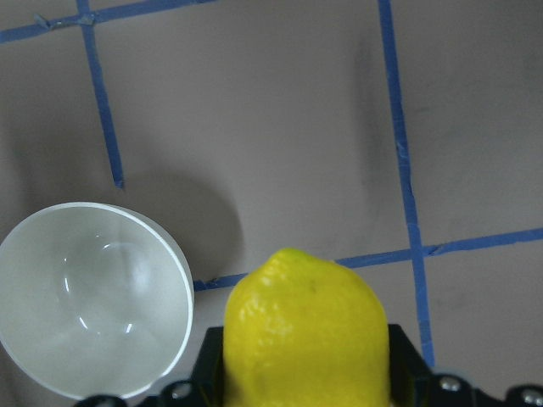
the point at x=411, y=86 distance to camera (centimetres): 32.6
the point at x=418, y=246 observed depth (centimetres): 34.4
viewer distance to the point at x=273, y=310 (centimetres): 13.7
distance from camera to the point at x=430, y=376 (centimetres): 11.6
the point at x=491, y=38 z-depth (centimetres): 31.8
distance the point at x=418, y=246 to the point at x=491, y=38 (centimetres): 18.0
